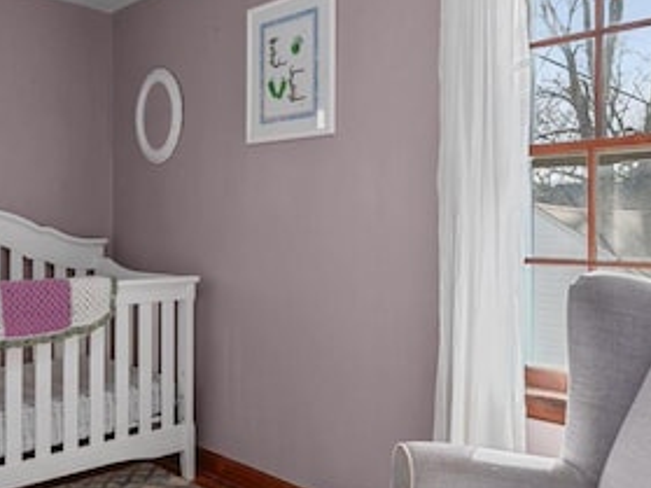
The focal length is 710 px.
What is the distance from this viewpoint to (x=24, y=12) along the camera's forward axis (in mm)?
3253

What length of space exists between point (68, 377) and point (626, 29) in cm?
215

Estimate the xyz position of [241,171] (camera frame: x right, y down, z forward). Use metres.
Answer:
(-0.37, -0.31, 3.02)

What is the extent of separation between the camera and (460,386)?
7.20ft

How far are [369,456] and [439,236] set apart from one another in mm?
846

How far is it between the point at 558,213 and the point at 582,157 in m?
0.18

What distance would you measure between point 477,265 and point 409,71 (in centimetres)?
71

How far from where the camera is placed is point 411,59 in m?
2.45

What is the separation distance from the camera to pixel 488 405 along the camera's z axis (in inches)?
84.4

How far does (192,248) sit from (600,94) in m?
1.80

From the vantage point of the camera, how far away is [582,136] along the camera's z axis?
2204 mm

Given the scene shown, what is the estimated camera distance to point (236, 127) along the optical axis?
3.03m

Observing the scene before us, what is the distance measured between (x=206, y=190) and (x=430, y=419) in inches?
54.6

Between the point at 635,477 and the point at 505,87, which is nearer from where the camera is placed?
the point at 635,477

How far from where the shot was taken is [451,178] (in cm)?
224

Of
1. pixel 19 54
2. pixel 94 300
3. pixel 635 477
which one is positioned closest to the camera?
pixel 635 477

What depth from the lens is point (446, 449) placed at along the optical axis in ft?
5.63

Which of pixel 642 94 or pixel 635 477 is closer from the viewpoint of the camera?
pixel 635 477

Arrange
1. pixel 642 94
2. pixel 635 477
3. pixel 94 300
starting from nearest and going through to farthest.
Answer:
pixel 635 477 → pixel 642 94 → pixel 94 300

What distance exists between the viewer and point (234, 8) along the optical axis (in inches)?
119

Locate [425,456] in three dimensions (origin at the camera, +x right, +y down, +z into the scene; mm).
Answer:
(207, 468, 1682)

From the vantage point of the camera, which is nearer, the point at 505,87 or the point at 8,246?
the point at 505,87

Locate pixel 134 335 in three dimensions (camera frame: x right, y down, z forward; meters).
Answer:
(-0.92, 0.43, 3.31)
